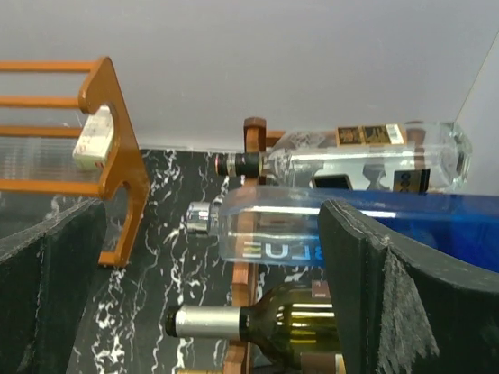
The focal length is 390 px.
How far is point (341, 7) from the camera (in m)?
0.625
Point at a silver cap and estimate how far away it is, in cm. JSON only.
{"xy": [199, 211], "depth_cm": 38.3}
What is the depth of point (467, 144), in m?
0.403
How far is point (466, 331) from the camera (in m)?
0.060
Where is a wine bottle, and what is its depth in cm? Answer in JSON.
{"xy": [408, 157], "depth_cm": 41.1}
